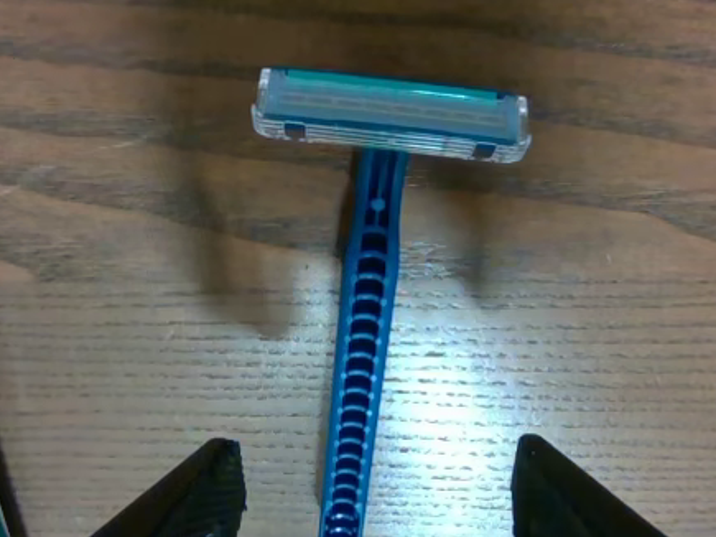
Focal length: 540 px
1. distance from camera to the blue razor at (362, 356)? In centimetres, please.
The camera is 10.9 cm from the blue razor at (362, 356).
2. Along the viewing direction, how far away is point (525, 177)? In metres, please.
0.105 m.
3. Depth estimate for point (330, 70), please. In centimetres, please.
Looks like 9.8 cm.
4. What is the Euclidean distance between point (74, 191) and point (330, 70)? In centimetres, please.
Around 5.6 cm.
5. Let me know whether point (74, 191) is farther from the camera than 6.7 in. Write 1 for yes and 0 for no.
0
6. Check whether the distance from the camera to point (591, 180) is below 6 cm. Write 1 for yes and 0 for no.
0
